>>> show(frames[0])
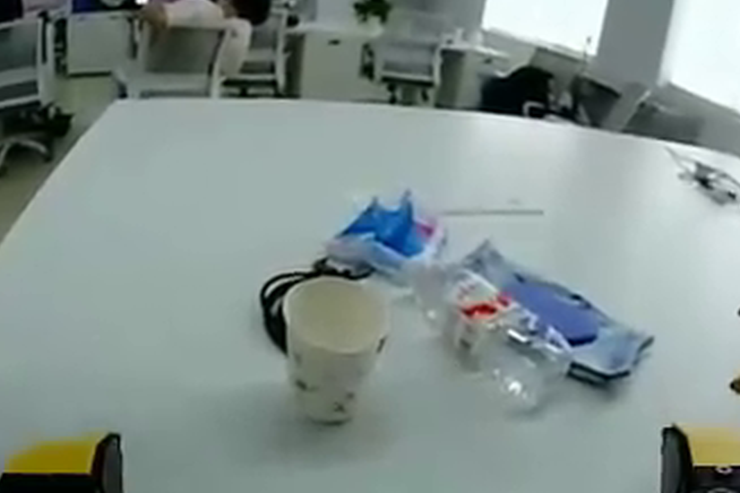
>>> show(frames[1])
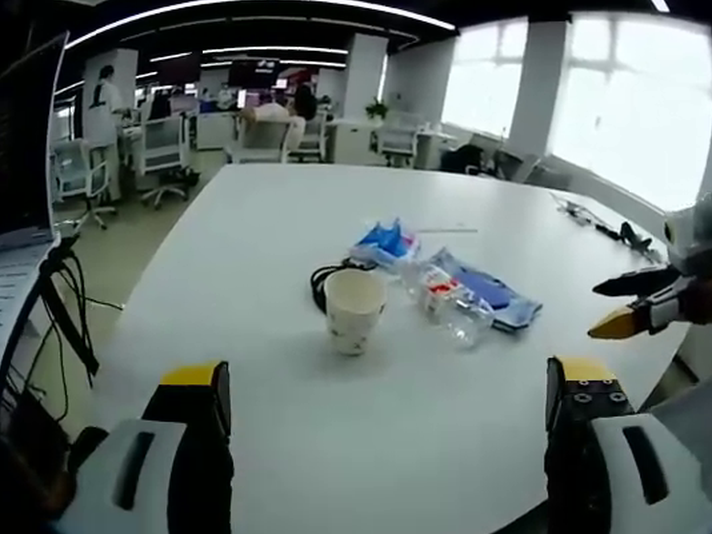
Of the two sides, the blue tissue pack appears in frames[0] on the right.
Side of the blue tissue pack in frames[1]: right.
